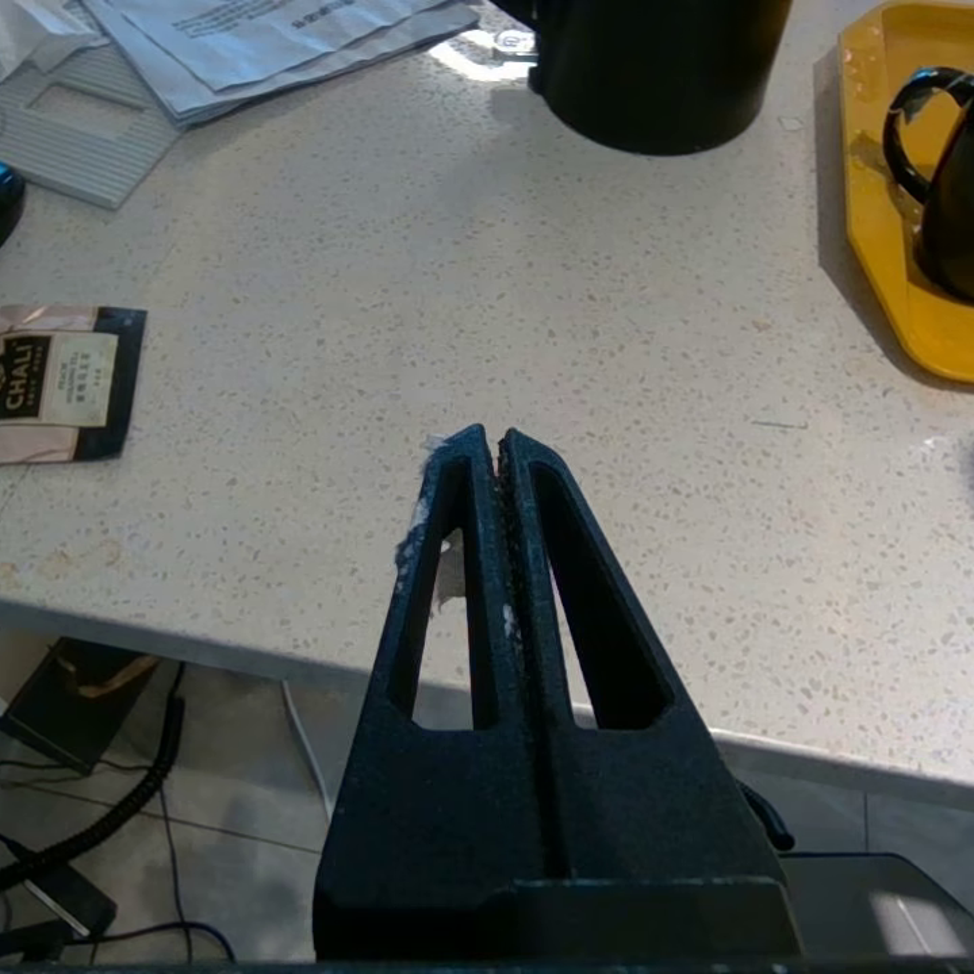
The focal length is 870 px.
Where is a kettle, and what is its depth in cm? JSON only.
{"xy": [655, 65], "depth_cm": 46.1}
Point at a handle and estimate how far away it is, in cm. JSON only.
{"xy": [948, 79], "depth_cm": 39.9}
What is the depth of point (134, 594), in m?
0.374
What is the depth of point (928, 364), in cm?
40.8
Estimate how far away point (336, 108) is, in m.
0.533
